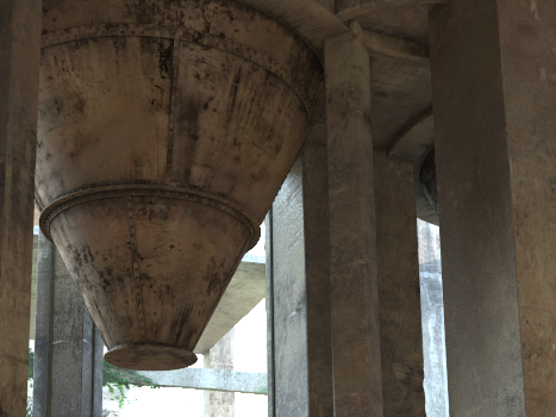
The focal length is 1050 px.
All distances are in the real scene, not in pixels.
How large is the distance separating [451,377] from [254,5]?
355 cm

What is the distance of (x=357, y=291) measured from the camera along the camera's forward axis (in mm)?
8683

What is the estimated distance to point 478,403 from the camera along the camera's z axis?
7722mm

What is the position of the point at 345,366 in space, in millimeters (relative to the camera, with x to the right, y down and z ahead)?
(546, 1273, 8482)

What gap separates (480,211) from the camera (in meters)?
8.15

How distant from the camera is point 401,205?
460 inches

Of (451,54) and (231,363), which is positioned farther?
(231,363)

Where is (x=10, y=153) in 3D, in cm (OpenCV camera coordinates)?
(-192, -37, 801)

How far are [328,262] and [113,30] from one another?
11.0 ft

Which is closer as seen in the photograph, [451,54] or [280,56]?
[451,54]

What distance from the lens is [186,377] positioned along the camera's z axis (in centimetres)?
4790

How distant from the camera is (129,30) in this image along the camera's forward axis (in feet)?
29.7

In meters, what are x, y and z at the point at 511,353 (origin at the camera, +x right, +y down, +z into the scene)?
(1.68, 1.02, 7.40)

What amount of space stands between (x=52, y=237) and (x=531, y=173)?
4388mm

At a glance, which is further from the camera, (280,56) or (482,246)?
(280,56)

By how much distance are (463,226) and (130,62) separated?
304 centimetres

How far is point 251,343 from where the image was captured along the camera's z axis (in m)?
26.1

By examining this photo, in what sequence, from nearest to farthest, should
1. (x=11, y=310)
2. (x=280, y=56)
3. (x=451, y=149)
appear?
(x=11, y=310) < (x=451, y=149) < (x=280, y=56)

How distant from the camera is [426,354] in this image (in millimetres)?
49249

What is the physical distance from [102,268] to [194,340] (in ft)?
3.31

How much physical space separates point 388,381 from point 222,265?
2.44m

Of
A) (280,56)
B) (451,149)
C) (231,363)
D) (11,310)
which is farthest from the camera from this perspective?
(231,363)

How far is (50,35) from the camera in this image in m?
9.20
